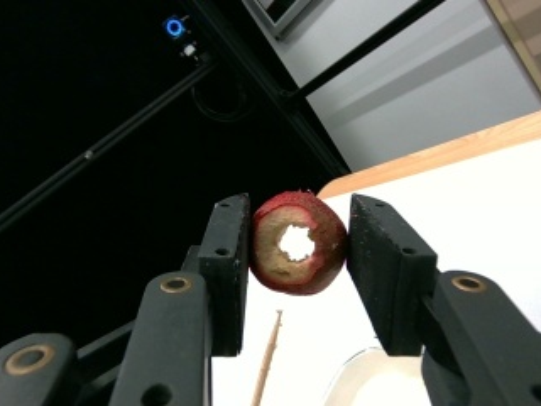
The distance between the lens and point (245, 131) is 155.8cm.
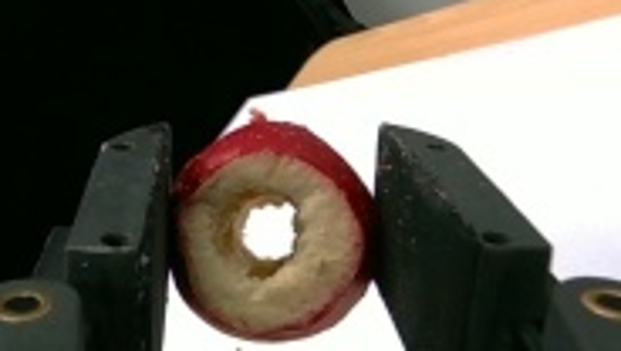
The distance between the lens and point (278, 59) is 168.1cm.
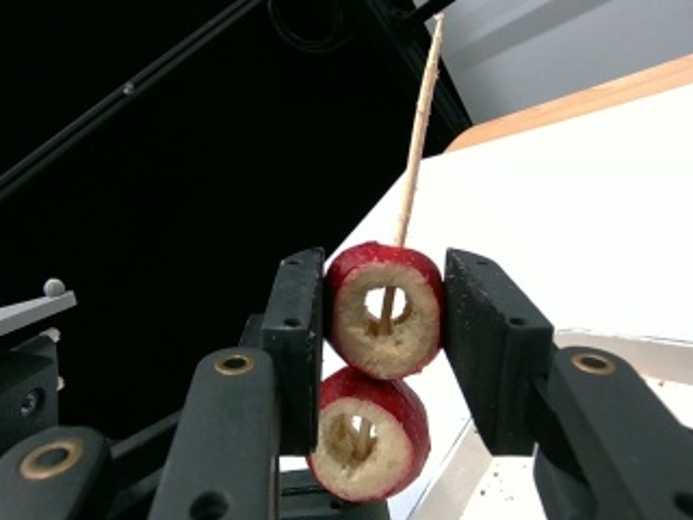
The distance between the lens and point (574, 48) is 141.9cm.
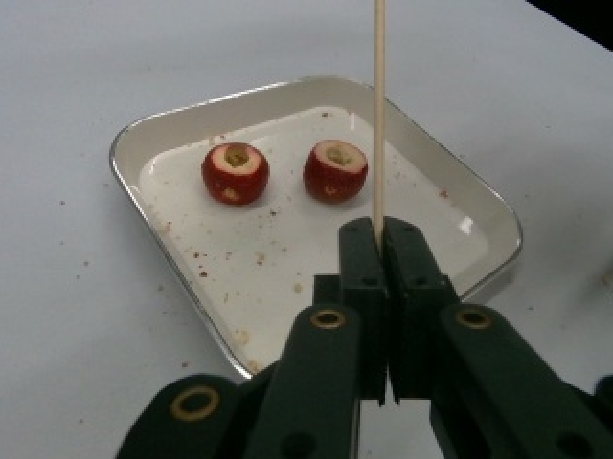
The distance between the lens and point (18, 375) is 13.9cm.
